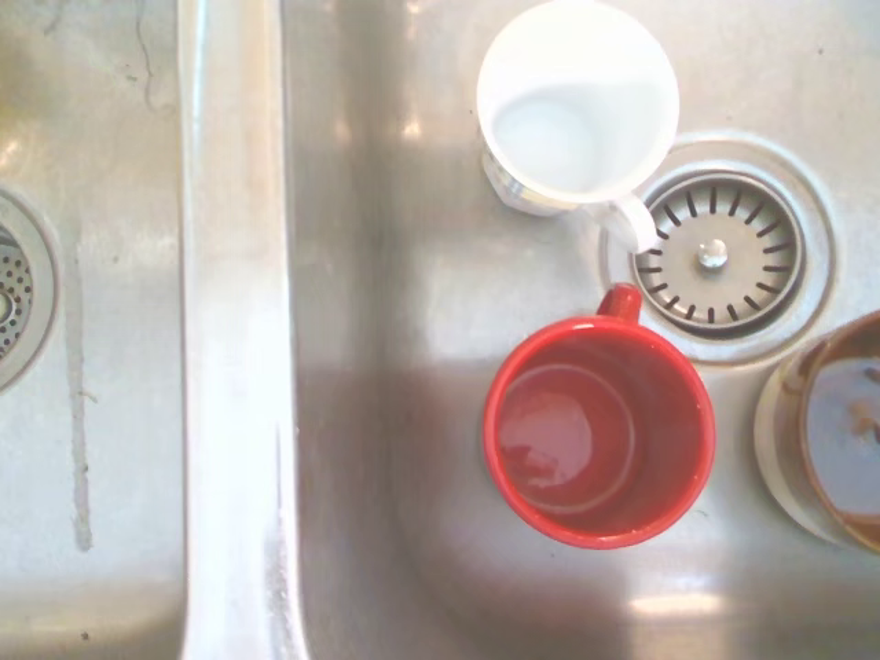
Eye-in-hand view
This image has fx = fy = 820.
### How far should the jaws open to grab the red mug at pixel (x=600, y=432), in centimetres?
Approximately 9.2 centimeters

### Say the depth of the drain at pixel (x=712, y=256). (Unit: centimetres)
Approximately 41.7 centimeters

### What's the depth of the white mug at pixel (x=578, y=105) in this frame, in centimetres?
Approximately 39.9 centimeters

